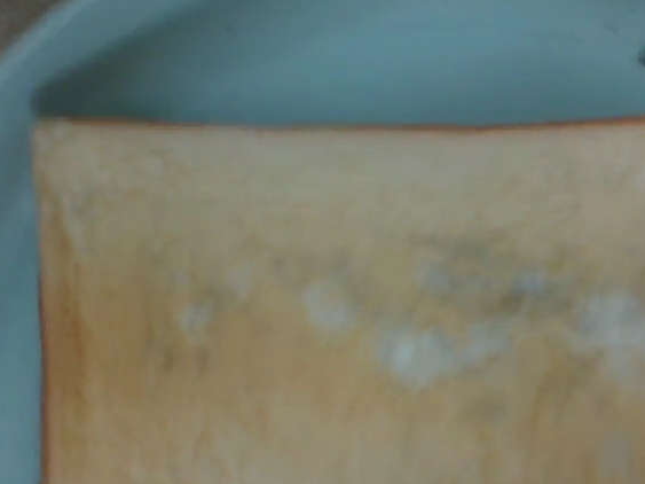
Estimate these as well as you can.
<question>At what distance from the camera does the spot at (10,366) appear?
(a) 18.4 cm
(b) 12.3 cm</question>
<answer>(a) 18.4 cm</answer>
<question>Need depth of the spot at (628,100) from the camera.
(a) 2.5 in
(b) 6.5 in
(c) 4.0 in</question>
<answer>(b) 6.5 in</answer>
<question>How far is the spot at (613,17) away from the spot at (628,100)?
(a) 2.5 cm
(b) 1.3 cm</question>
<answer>(b) 1.3 cm</answer>
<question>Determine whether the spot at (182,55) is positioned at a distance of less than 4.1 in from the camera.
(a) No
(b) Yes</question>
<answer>(a) No</answer>
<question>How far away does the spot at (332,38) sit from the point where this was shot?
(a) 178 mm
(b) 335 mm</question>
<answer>(a) 178 mm</answer>
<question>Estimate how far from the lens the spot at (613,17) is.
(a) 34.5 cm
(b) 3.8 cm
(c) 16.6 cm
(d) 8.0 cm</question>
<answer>(c) 16.6 cm</answer>
